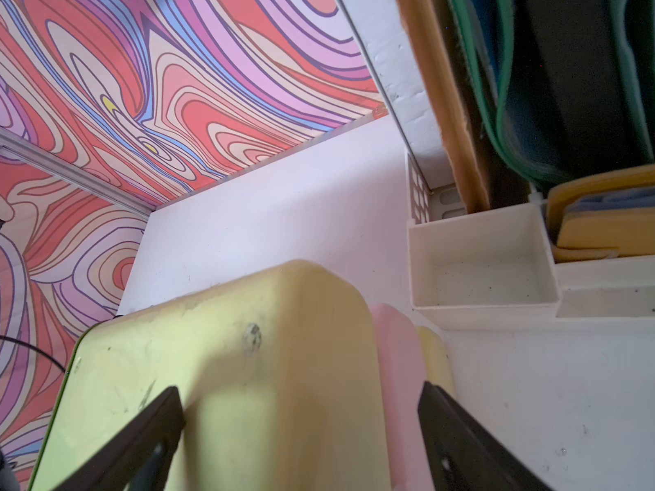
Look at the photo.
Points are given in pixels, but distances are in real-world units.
Input: Could you work out the distance between point (30, 26) and point (210, 274)? No need to be exact.
Output: Roughly 45 cm.
Input: Point (473, 262) to point (207, 239), how far? No need to be exact.
Output: Roughly 49 cm.
Input: How far away from the viewer does point (431, 229) sit? No need to be exact.
Output: Roughly 23 cm.
Input: Say the depth of point (30, 26). No need to be exact.
Output: Roughly 38 cm.
Input: how far away is point (244, 175) from point (431, 229)
No need to be exact.
Output: Roughly 45 cm.
